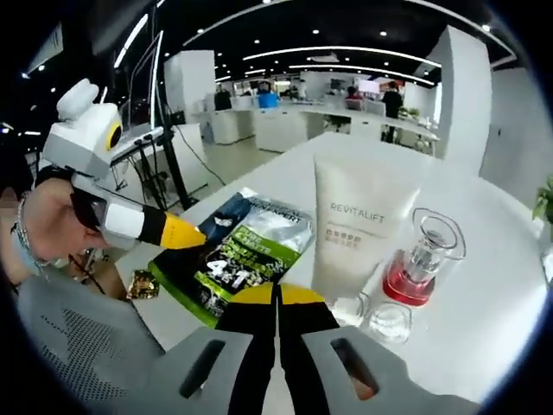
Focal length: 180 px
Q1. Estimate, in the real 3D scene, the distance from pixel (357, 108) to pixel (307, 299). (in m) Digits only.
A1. 3.86

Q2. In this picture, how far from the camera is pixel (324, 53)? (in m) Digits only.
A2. 3.72

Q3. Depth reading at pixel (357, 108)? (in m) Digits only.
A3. 3.02

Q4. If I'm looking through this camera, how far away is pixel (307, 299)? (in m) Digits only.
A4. 0.08

